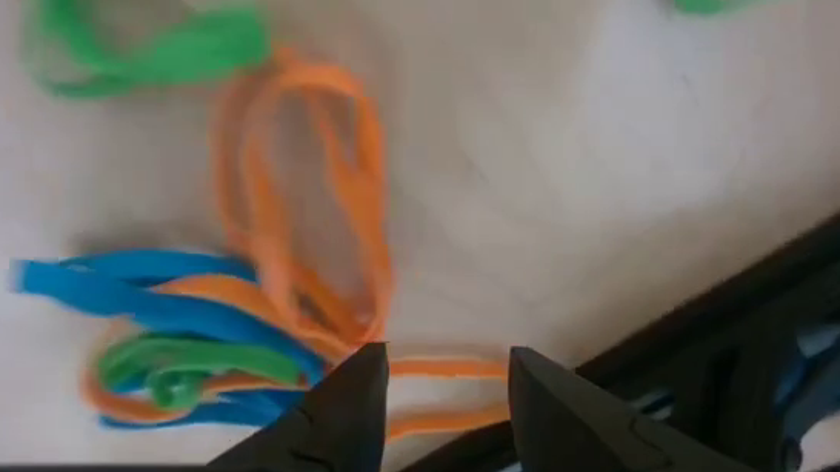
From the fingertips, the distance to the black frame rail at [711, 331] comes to 8.2 cm.
